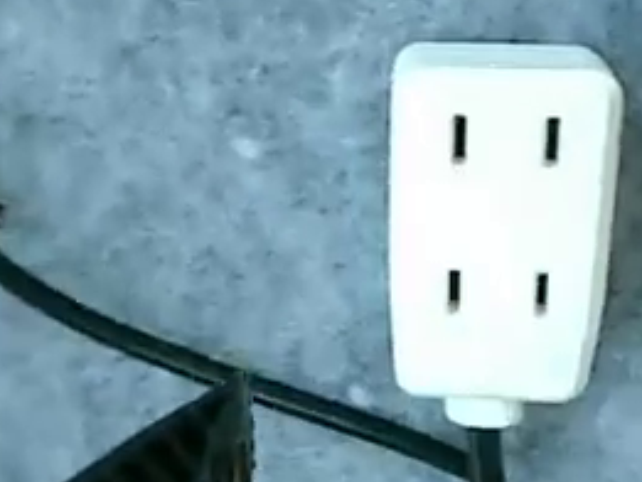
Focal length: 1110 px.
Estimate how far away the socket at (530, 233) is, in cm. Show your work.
True size ≈ 3.0 cm
Endpoints: (389, 233), (611, 233)
Size in pixels = 611 - 389 = 222 px
Depth = focal length × true size / size in pixels = 1110 × 3.0 / 222 = 15.0 cm
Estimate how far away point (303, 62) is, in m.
0.161
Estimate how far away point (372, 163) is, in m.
0.167
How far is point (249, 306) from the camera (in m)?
0.179
